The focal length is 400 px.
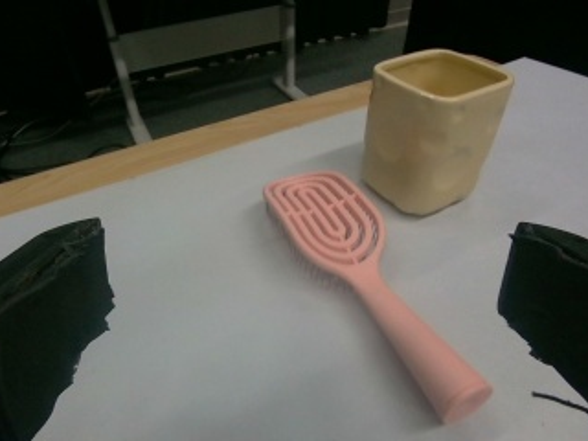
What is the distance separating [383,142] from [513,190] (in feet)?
0.47

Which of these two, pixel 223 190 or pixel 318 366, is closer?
pixel 318 366

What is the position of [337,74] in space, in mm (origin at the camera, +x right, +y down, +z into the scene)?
(227, -784, 2159)

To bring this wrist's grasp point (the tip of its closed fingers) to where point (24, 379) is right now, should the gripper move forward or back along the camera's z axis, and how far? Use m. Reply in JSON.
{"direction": "back", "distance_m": 0.054}

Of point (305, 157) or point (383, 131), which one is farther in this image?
point (305, 157)

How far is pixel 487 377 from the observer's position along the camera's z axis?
0.25 meters

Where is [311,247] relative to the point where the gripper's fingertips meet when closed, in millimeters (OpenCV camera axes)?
(10, 11, 169)

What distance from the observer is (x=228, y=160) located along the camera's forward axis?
42.0cm

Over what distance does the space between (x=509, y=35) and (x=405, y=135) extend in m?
0.94

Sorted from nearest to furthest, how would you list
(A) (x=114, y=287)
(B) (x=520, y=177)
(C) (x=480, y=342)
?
(C) (x=480, y=342)
(A) (x=114, y=287)
(B) (x=520, y=177)

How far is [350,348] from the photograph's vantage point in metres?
0.26

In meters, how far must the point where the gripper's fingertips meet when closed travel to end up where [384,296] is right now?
0.16

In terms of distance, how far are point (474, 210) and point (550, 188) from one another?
8.5cm

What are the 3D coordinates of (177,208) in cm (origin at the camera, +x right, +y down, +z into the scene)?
(-10.8, -1.1, 36.1)

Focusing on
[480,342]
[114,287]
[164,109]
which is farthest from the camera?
[164,109]

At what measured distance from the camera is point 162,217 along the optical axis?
35.3 cm

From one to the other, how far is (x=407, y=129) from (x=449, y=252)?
0.10m

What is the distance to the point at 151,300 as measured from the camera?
285 millimetres

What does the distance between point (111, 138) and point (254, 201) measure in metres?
1.55

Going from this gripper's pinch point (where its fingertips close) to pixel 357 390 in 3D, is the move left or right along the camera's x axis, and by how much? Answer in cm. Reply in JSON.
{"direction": "right", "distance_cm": 3.6}

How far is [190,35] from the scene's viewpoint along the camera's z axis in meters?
1.64

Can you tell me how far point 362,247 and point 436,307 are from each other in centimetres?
6.5

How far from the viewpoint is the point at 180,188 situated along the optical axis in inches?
15.17

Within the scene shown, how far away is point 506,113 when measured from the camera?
0.49 m

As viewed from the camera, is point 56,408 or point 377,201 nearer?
point 56,408

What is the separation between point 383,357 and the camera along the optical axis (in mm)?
255

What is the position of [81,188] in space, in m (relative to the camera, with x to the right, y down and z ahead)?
(-0.231, -0.035, 0.417)
